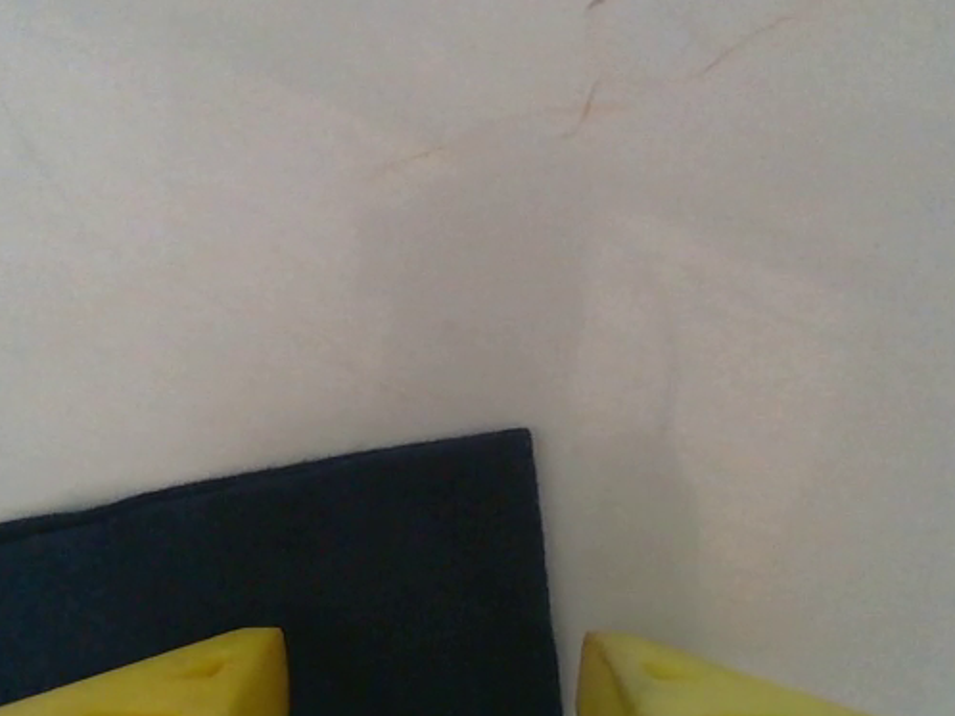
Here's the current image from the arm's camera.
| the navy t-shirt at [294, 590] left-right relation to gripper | Left. |
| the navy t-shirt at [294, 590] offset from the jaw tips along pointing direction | 7 mm. |
